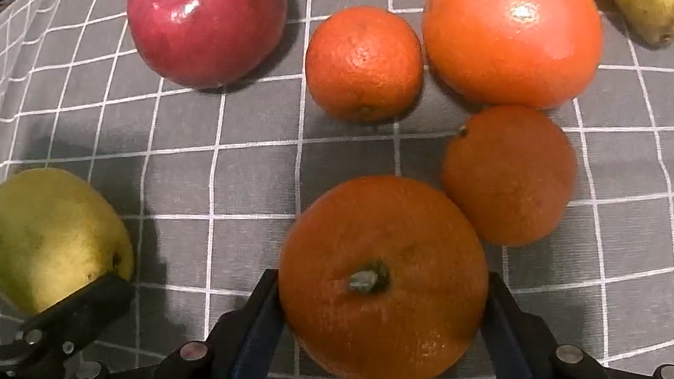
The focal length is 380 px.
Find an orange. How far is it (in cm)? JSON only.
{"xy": [383, 279], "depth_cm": 7.5}
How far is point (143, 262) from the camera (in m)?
0.14
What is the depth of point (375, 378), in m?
0.08
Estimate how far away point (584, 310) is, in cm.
11.7
